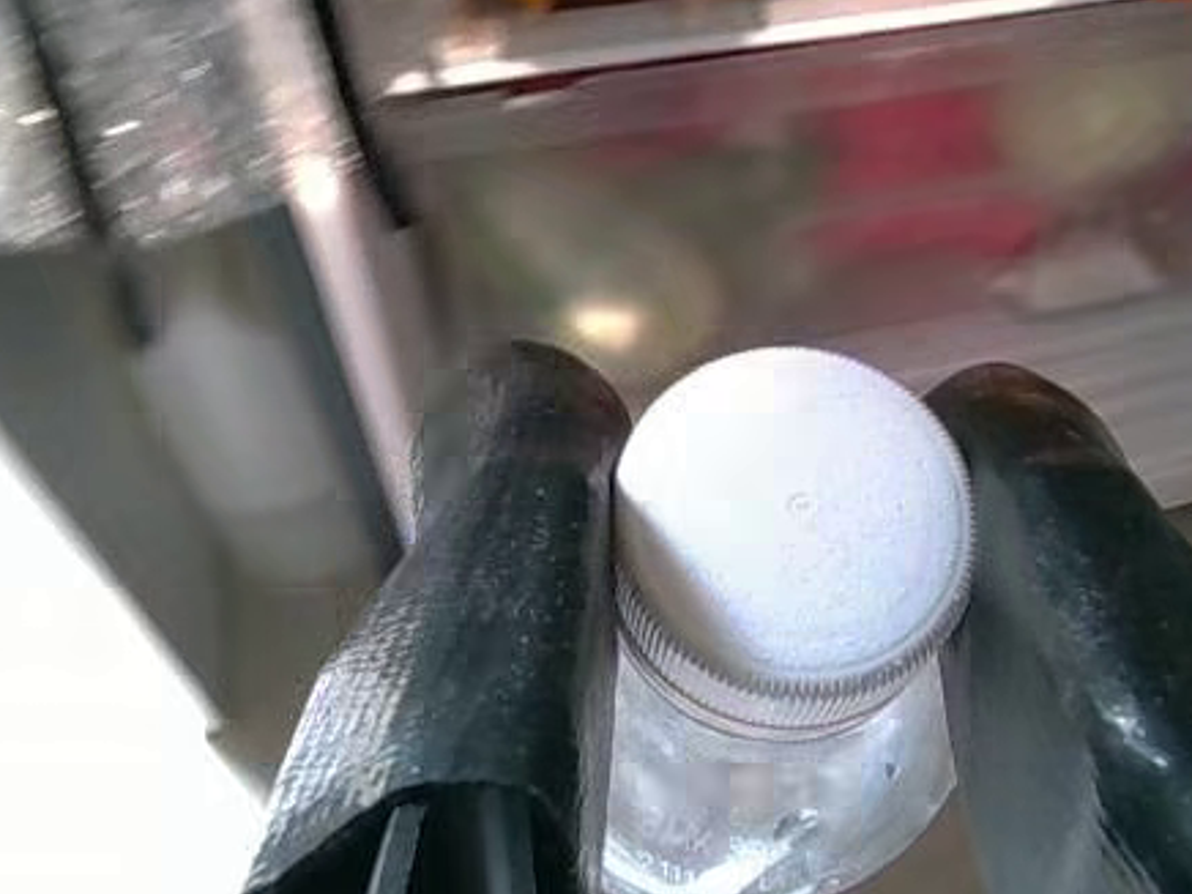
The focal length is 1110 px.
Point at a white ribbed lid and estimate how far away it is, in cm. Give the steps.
Position in the image: (791, 507)
Edge pixels: (792, 348), (792, 728)
Size in the image = 728 - 348 = 380 px
Real size: about 2.9 cm
Depth = focal length * real size / size in the image = 1110 * 2.9 / 380 = 8.5 cm
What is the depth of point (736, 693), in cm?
7.7
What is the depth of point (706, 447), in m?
0.083
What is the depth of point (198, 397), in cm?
55.3
